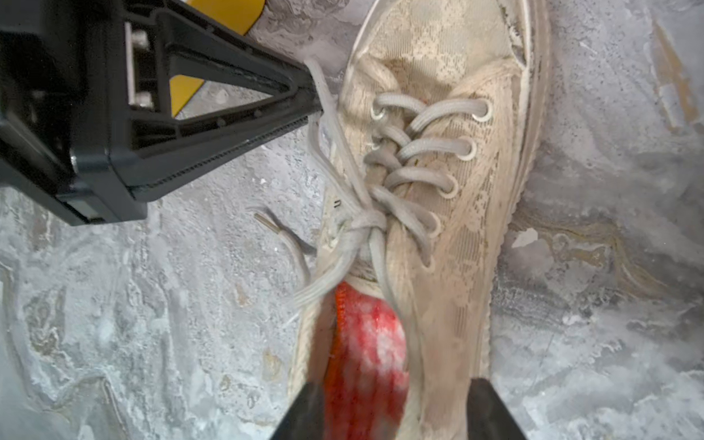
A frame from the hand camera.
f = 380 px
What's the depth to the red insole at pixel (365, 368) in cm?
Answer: 14.7
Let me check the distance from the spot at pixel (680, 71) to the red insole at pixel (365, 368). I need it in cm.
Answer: 18.3
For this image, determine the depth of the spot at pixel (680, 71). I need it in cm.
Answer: 15.1
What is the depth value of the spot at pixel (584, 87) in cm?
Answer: 16.9
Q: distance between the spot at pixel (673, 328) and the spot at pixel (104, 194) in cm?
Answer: 21.4
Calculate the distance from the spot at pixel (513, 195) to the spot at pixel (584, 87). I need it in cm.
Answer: 7.3
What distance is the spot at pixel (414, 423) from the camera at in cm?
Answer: 12.0
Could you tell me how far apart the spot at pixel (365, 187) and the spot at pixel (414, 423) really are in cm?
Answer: 7.3
